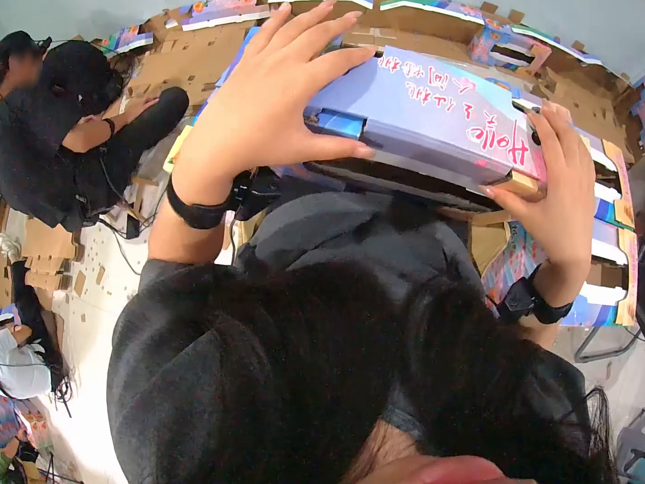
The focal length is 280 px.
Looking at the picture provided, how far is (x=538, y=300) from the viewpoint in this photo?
233 millimetres

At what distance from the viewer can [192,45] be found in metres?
1.118

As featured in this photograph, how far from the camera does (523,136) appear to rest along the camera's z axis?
7.94 inches

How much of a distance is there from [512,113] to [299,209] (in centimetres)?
34.2

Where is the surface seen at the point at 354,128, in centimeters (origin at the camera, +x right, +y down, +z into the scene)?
(2.5, -9.2, 21.4)

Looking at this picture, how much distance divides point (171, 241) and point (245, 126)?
5.87 inches

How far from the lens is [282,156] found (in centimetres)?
19.6

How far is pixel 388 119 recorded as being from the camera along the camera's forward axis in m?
0.204

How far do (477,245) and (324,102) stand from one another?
429 mm

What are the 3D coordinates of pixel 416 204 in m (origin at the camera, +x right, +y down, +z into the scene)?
(0.155, -0.061, 0.445)

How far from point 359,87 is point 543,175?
0.190 meters

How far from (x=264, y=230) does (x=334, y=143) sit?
0.293 metres

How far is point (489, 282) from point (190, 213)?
2.407 feet

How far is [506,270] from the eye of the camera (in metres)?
0.575

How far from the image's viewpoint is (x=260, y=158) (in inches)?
7.47

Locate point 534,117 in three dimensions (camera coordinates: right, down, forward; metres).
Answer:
(0.205, -0.121, 0.195)

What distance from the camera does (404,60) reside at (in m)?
0.205

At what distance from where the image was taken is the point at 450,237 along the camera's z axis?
430 millimetres
